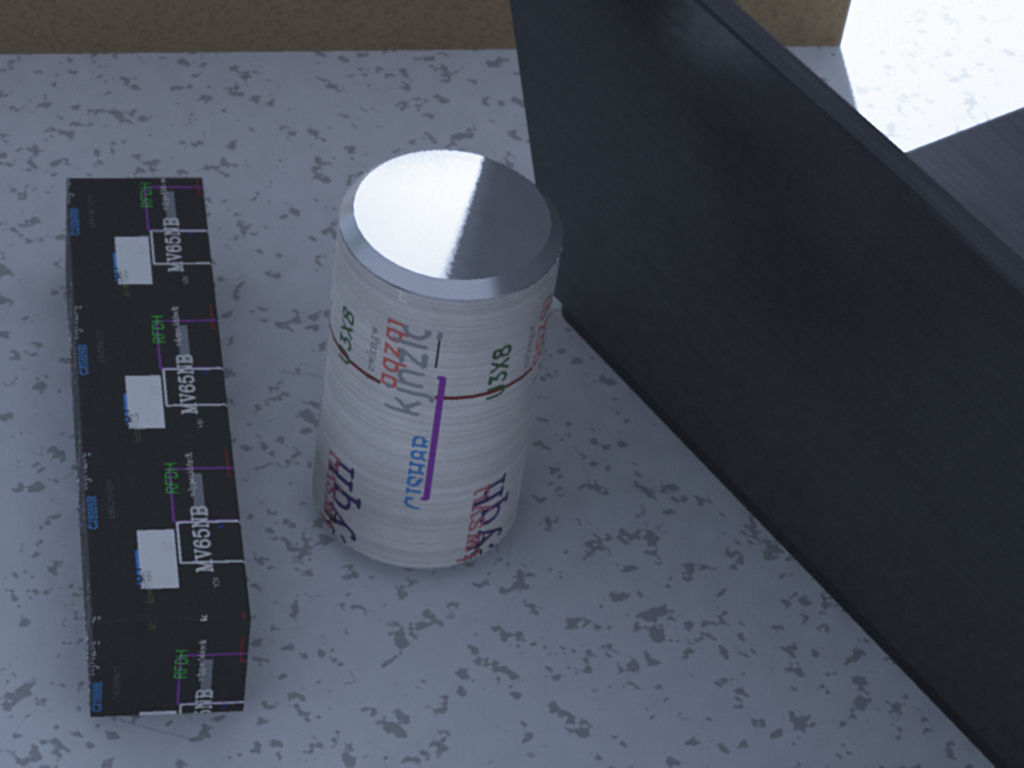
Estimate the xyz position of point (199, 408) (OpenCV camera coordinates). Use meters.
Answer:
(-0.096, 0.008, 0.883)

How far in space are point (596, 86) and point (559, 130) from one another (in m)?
0.048

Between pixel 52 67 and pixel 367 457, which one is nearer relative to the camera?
pixel 367 457

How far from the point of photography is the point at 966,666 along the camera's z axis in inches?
33.49

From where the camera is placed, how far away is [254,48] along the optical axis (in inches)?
42.66

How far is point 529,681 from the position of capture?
2.874 ft

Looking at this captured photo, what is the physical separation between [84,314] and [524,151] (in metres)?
0.217

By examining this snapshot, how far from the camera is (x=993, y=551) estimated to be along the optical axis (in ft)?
2.594

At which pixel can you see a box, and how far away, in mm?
[153,452], 867 mm

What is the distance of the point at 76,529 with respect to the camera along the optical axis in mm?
899

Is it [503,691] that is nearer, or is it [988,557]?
[988,557]

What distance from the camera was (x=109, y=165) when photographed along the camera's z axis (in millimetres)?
1027

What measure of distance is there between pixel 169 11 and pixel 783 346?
0.329m

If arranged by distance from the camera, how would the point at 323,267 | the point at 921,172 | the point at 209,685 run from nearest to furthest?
the point at 921,172
the point at 209,685
the point at 323,267

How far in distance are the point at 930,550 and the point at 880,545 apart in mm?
32

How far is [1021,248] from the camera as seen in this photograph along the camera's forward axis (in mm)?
1035

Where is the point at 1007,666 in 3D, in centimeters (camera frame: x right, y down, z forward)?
(14.2, 8.1, 82.4)

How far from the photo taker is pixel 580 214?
3.045 feet
